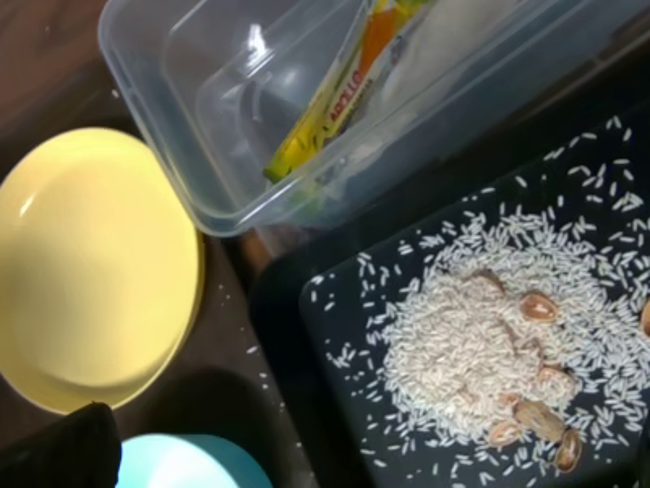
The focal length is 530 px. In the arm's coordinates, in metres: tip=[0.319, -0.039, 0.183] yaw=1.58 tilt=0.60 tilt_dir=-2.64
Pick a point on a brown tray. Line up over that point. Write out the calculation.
Brown tray: at (211, 394)
Spot straight below the gripper: (483, 363)
Error right in the picture ≈ -0.165 m
Error up in the picture ≈ -0.026 m
Picture right, in the arm's axes = (cos(yaw), sin(yaw)) = (cos(1.58), sin(1.58)) = (-0.009, 1.000)
Picture up, in the arm's axes = (-sin(yaw), cos(yaw)) = (-1.000, -0.009)
Move = error right · picture right + error up · picture up = -0.165 · (-0.009, 1.000) + (-0.026) · (-1.000, -0.009) = (0.027, -0.165) m
New position = tip + move = (0.319, -0.039) + (0.027, -0.165) = (0.346, -0.204) m
Distance to move = √(0.027² + (-0.165)²) = 0.167 m
Lined up before moving (within 0.02 m)? 0.167 ≥ 0.02, so no
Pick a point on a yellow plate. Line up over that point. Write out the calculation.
Yellow plate: at (89, 248)
Spot straight below the gripper: (483, 363)
Error right in the picture ≈ -0.262 m
Error up in the picture ≈ 0.065 m
Picture right, in the arm's axes = (cos(yaw), sin(yaw)) = (cos(1.58), sin(1.58)) = (-0.009, 1.000)
Picture up, in the arm's axes = (-sin(yaw), cos(yaw)) = (-1.000, -0.009)
Move = error right · picture right + error up · picture up = -0.262 · (-0.009, 1.000) + 0.065 · (-1.000, -0.009) = (-0.063, -0.263) m
New position = tip + move = (0.319, -0.039) + (-0.063, -0.263) = (0.256, -0.302) m
Distance to move = √((-0.063)² + (-0.263)²) = 0.270 m
Lined up before moving (within 0.02 m)? 0.270 ≥ 0.02, so no
